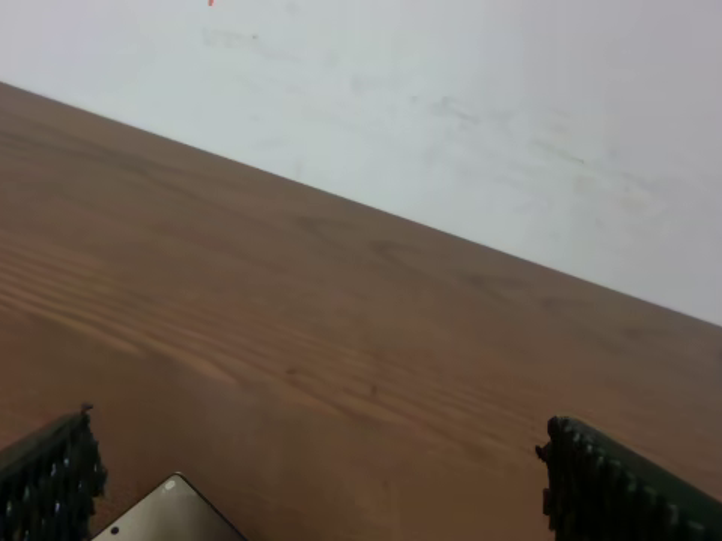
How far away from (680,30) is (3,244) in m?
0.66

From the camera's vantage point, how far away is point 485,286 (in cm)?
55.2

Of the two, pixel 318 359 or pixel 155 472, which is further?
pixel 318 359

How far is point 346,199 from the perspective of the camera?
0.62m

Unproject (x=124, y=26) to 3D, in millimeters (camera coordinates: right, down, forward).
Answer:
(-266, -274, 530)

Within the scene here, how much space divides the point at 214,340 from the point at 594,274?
21.12 inches

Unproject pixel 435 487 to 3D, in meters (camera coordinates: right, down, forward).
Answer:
(0.045, 0.133, 0.300)

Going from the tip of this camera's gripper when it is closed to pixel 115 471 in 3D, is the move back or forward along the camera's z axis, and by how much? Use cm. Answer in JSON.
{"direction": "forward", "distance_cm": 14.2}

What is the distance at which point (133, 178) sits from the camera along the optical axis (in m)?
0.48

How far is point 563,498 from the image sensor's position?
3.63 inches

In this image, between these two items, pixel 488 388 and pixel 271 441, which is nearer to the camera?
pixel 271 441

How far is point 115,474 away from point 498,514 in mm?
221

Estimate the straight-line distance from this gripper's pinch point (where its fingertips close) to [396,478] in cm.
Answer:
22.2

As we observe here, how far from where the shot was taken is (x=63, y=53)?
54.5cm

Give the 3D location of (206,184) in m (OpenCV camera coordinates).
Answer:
(-0.169, -0.095, 0.526)

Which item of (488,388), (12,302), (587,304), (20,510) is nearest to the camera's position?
(20,510)

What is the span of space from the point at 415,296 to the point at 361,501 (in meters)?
0.24

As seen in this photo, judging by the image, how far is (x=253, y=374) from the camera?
323 millimetres

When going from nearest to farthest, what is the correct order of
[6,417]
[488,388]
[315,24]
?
[6,417]
[488,388]
[315,24]

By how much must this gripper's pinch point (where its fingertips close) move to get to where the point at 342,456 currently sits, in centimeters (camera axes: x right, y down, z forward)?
(-0.6, 7.8, 20.0)

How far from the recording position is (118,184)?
1.517 feet

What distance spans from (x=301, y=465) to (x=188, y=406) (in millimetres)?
75

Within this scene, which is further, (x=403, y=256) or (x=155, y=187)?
(x=403, y=256)

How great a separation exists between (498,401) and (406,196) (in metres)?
0.31

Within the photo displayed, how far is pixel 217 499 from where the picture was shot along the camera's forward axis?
9.64 inches

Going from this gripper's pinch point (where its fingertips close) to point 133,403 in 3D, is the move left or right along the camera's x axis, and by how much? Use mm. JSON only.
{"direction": "left", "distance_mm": 124}

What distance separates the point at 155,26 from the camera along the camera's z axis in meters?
0.53
